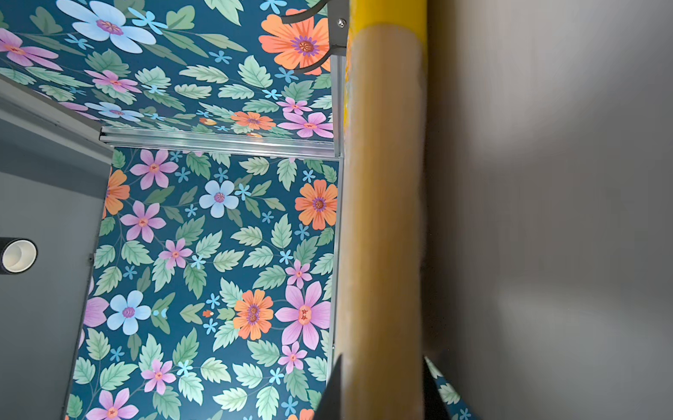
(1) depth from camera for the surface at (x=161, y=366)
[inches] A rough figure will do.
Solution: Approximately 28 inches
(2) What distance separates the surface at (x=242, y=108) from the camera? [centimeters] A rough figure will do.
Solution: Approximately 58 centimeters
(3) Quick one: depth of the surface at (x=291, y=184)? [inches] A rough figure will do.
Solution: Approximately 30 inches
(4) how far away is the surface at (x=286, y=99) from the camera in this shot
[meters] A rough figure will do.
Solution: Approximately 0.53 meters
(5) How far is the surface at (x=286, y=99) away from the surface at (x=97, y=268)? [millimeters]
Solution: Approximately 569 millimeters
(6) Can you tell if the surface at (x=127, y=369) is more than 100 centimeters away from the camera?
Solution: No
